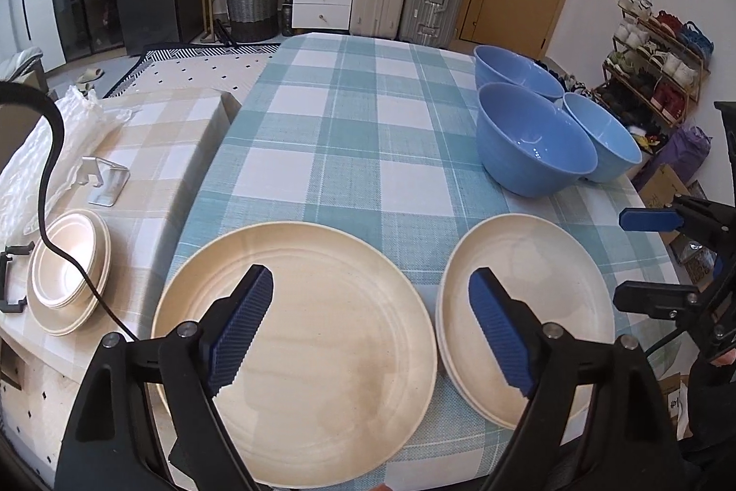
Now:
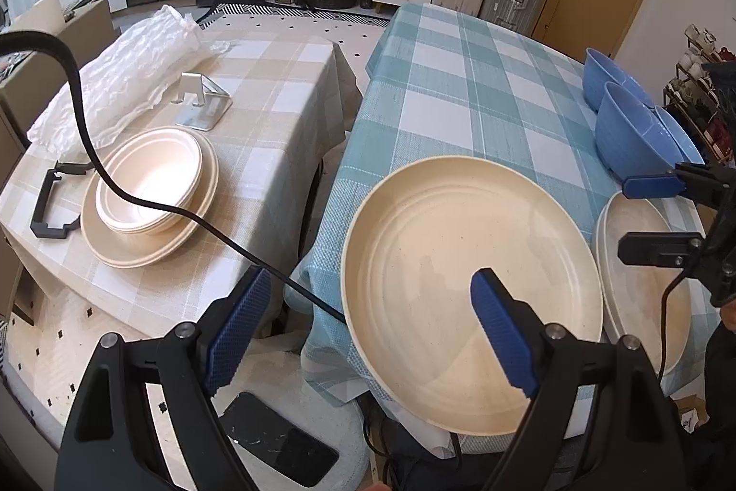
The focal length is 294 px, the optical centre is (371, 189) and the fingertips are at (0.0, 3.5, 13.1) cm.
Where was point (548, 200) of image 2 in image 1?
[368, 251]
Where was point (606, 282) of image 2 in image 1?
[448, 328]
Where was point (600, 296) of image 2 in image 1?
[432, 348]
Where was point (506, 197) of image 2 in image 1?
[325, 255]
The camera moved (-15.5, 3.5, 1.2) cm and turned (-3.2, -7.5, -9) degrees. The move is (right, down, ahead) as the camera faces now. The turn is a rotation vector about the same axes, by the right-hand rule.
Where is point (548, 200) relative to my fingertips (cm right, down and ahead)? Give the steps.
In image 1: (368, 251)
Lens distortion: too large to triangulate
Depth by eye ~ 26.2 cm
Right of the camera ~ 18.1 cm
Down from the camera ~ 1.2 cm
Offset = (right, down, depth) - fingertips = (18.1, 1.2, 26.2) - (0.0, 3.5, 13.1) = (18.1, -2.3, 13.1) cm
Between the fingers? no
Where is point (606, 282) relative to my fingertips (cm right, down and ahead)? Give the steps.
In image 1: (448, 328)
Lens distortion: too large to triangulate
Depth by eye ~ 20.4 cm
Right of the camera ~ 22.6 cm
Down from the camera ~ 9.0 cm
Offset = (right, down, depth) - fingertips = (22.6, 9.0, 20.4) - (0.0, 3.5, 13.1) = (22.6, 5.5, 7.3) cm
Between the fingers? no
